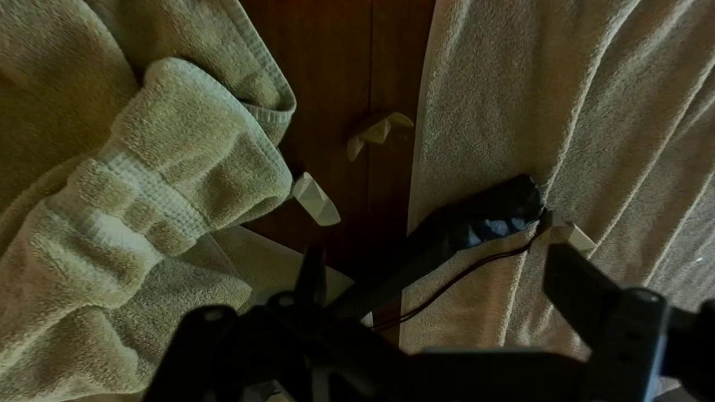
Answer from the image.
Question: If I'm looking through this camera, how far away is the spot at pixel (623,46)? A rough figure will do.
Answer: 434 mm

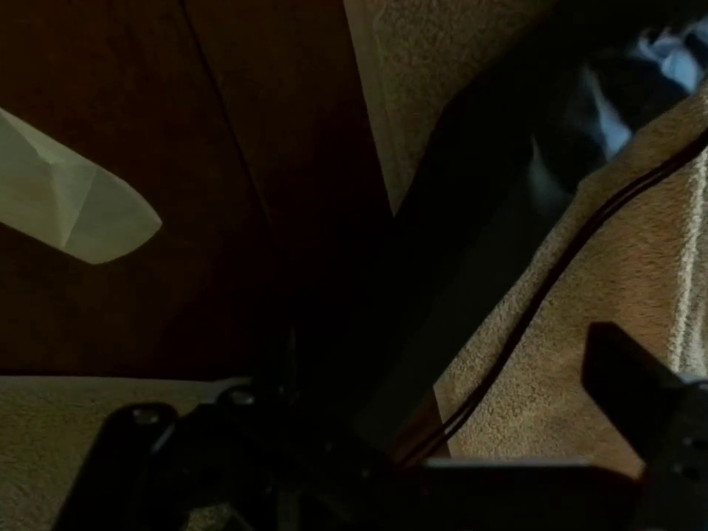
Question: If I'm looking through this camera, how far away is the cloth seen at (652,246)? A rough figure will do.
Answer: 314 mm

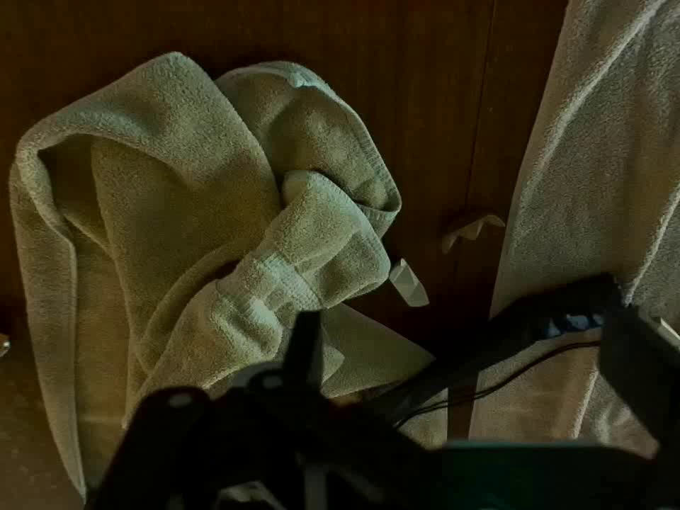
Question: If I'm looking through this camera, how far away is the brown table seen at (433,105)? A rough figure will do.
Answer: 518 mm

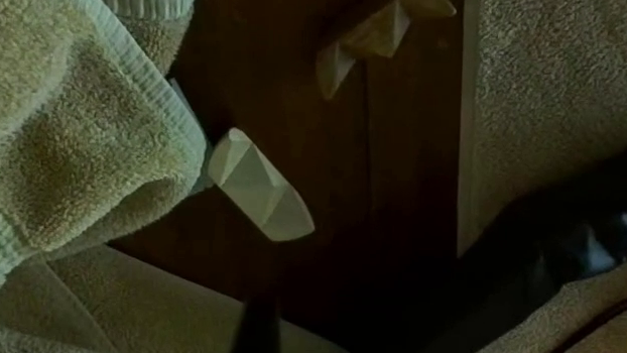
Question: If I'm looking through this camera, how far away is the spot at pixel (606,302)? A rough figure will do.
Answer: 492 mm

